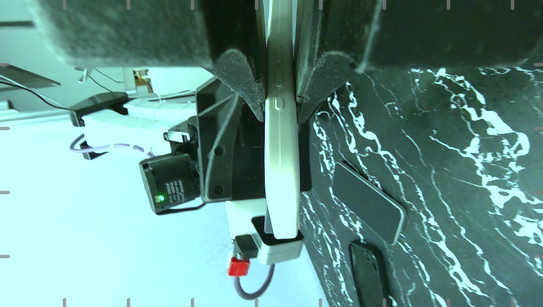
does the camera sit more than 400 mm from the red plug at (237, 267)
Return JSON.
{"estimate": false}

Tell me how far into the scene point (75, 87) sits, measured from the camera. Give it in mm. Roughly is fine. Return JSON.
{"estimate_mm": 788}

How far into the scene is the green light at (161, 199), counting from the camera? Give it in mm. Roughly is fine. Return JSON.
{"estimate_mm": 294}

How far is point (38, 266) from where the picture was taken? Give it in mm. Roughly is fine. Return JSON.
{"estimate_mm": 561}

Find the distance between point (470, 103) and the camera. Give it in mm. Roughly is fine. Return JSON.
{"estimate_mm": 266}

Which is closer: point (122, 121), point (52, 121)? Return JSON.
{"estimate": "point (122, 121)"}

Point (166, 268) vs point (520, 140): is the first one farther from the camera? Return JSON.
{"estimate": true}

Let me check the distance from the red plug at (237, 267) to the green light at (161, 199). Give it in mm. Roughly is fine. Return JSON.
{"estimate_mm": 112}

